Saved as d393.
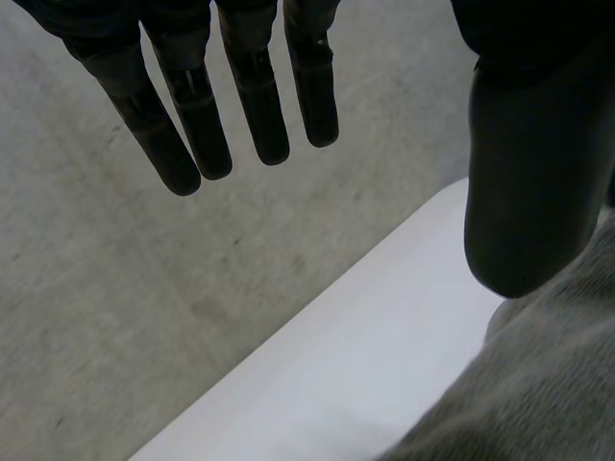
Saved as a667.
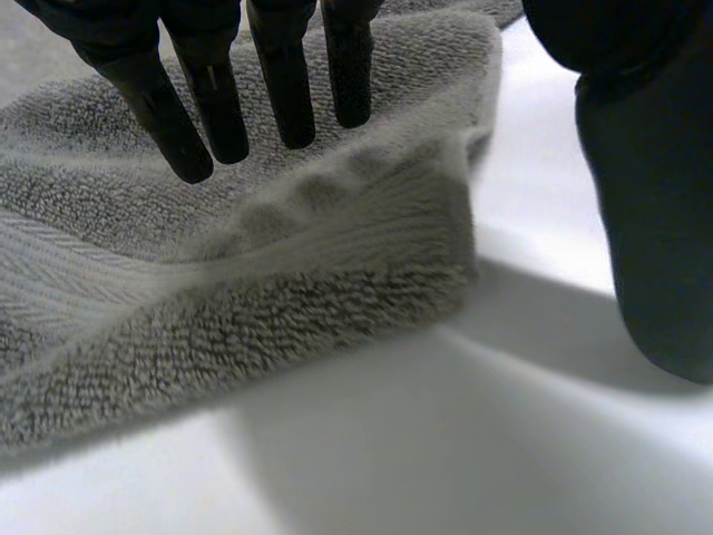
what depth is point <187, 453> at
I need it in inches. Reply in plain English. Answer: Point <187, 453> is at a depth of 6.5 inches.
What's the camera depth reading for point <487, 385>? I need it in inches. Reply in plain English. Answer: The camera sees point <487, 385> at a depth of 6.2 inches.
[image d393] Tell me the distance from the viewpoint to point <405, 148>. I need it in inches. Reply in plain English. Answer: From the lens, point <405, 148> is about 34.7 inches away.
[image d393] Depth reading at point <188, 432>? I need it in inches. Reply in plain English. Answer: Point <188, 432> sits 19.1 inches from the camera.
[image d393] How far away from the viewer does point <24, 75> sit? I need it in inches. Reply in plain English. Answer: The distance from the camera to point <24, 75> is 21.5 inches.
